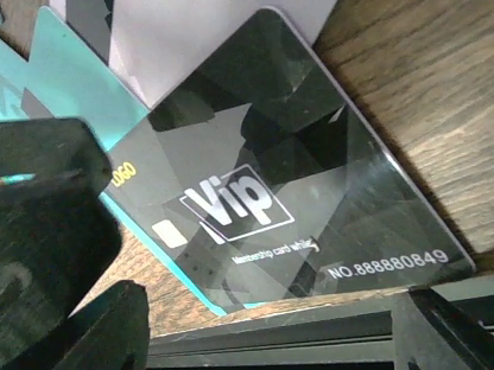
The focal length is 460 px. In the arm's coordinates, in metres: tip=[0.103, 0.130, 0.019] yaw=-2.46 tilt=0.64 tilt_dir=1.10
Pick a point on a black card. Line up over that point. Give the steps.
Black card: pixel (272, 195)
Spot straight below the gripper: (299, 271)
Gap right in the image ~ -0.006 m
Gap up in the image ~ 0.021 m
Image right, in the arm's axes = (cos(yaw), sin(yaw)) = (cos(-2.46), sin(-2.46)) = (-0.777, -0.630)
Image up, in the arm's axes = (-sin(yaw), cos(yaw)) = (0.630, -0.777)
Move = gap right * image right + gap up * image up = -0.006 * (-0.777, -0.630) + 0.021 * (0.630, -0.777) = (0.018, -0.013) m
Goal = tip + move = (0.103, 0.130) + (0.018, -0.013) = (0.121, 0.117) m
Length of the move = sqrt(0.018**2 + (-0.013)**2) = 0.022 m
Lined up before the move (within 0.02 m)? 0.022 >= 0.02, so no
